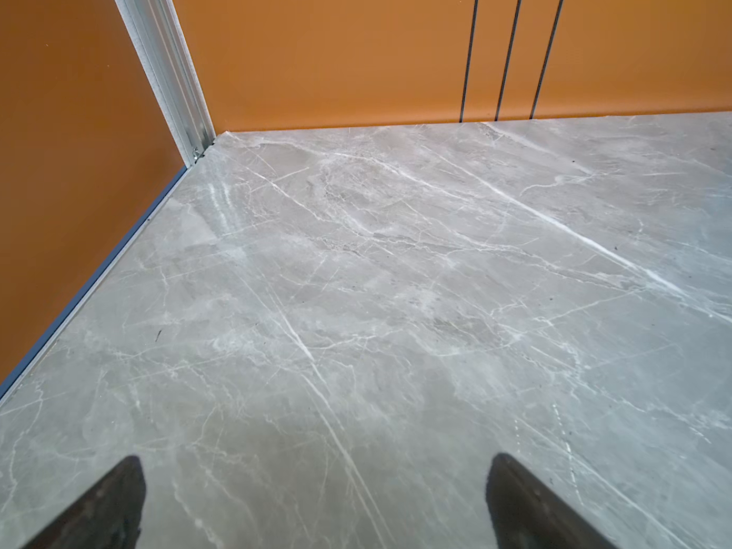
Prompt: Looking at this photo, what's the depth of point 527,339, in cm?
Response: Somewhere near 21.2 cm.

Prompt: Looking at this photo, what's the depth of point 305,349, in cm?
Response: Somewhere near 21.3 cm.

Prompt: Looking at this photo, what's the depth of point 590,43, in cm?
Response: Somewhere near 37.4 cm.

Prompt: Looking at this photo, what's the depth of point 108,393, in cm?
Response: Somewhere near 19.7 cm.

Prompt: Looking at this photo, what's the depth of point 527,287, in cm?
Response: Somewhere near 23.8 cm.

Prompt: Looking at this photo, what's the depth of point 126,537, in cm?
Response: Somewhere near 7.7 cm.

